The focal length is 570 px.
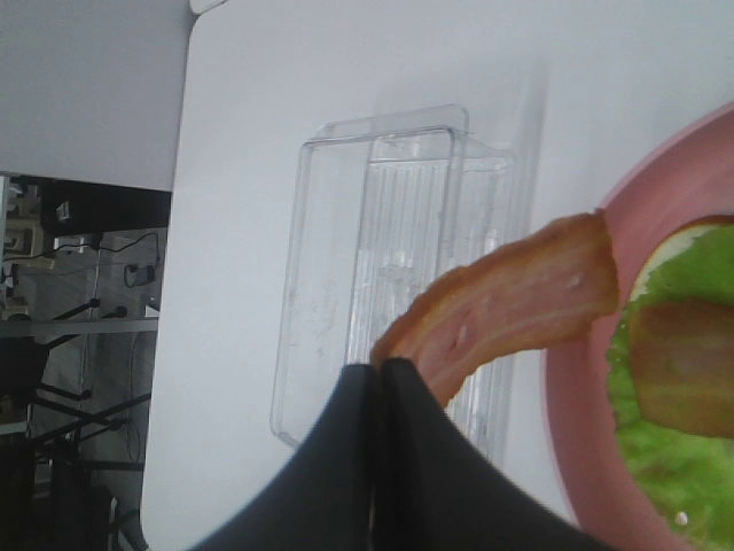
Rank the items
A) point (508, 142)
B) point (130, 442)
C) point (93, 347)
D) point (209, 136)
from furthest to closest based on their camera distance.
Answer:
point (93, 347) → point (130, 442) → point (209, 136) → point (508, 142)

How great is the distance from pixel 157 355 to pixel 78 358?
12.735ft

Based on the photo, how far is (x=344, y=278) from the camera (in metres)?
0.401

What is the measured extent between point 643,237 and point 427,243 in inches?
5.33

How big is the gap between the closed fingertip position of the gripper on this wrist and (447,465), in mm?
43

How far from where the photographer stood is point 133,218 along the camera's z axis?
1.529 meters

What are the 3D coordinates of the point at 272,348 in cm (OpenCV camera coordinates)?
(-7.9, 7.8, 47.8)

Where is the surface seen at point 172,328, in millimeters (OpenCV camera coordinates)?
(-221, 84, 652)

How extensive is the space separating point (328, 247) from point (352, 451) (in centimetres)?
33.5

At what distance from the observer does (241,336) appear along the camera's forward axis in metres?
0.523

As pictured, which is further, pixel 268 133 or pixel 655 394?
pixel 268 133

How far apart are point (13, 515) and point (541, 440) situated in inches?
115.36

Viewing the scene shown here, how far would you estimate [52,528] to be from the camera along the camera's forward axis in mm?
2516

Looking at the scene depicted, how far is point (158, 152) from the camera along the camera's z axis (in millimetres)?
671

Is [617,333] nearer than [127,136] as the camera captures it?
Yes

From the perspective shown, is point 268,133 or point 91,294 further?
point 91,294

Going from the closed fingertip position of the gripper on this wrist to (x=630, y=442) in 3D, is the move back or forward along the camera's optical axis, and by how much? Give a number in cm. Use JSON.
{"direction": "forward", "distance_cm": 9.1}

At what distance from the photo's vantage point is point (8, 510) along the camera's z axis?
2489mm

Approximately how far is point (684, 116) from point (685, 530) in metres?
0.157

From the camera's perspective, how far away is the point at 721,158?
0.682ft

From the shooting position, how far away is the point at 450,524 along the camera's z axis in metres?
0.064

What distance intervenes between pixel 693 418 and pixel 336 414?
0.158 metres

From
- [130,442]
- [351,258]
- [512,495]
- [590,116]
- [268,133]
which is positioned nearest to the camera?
[512,495]

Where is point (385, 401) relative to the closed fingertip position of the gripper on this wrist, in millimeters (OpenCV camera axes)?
(3, -5, -19)

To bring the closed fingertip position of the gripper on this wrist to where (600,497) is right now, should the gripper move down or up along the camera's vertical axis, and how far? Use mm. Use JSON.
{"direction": "down", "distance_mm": 63}

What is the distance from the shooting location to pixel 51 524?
8.261ft

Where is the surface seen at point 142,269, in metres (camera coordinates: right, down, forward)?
(-1.338, 0.085, 3.435)
